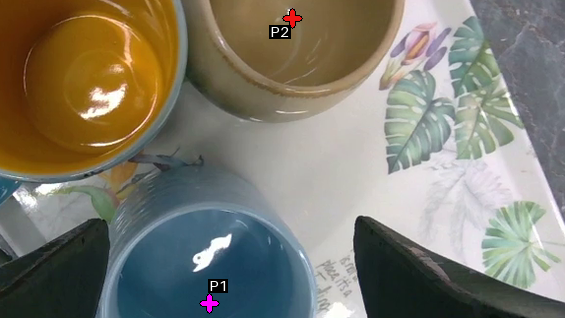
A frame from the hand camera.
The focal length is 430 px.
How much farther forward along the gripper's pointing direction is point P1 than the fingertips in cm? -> roughly 1.5cm
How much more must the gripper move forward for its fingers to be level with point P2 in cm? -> roughly 14.9cm
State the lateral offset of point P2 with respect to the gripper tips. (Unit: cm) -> right 3.7cm
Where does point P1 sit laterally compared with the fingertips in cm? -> left 1.2cm
